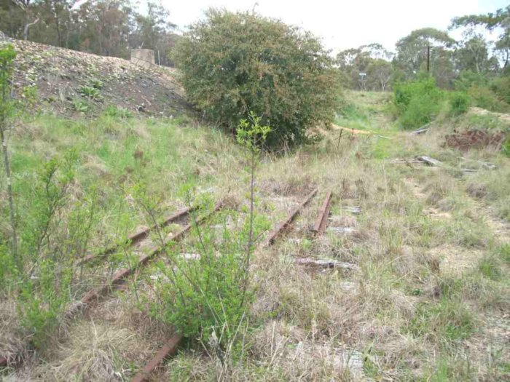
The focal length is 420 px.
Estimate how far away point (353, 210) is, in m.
7.07
